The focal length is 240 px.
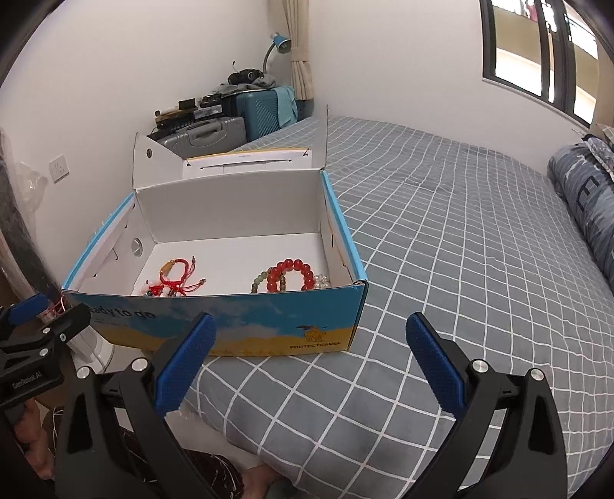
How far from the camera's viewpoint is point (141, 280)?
320 mm

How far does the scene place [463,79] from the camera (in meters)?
0.76

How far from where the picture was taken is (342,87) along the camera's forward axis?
44.16 inches

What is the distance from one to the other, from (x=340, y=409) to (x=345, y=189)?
50.7 cm

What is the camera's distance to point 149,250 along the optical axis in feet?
1.21

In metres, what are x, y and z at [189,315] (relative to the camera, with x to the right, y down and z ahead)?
(-0.108, 0.057, 0.180)

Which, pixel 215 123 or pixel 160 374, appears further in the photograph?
pixel 215 123

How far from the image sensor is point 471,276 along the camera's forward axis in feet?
1.08

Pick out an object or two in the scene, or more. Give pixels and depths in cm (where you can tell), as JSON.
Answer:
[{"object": "rolled blue quilt", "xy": [587, 200]}, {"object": "green bead bracelet", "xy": [261, 280]}, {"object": "red bead bracelet", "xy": [292, 275]}, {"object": "grey checked bed", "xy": [461, 250], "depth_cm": 39.0}, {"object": "open cardboard box", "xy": [230, 330], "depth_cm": 20.0}]

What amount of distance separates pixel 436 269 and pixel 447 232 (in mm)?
142

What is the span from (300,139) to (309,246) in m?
0.76

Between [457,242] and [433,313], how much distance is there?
0.21 m

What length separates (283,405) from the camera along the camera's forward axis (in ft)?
0.64

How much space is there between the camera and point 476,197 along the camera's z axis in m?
0.61

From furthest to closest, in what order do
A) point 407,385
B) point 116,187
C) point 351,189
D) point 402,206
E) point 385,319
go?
point 116,187 > point 351,189 > point 402,206 > point 385,319 > point 407,385

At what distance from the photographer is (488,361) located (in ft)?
0.69

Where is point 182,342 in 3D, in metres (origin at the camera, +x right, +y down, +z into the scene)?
(-0.052, 0.036, 0.078)
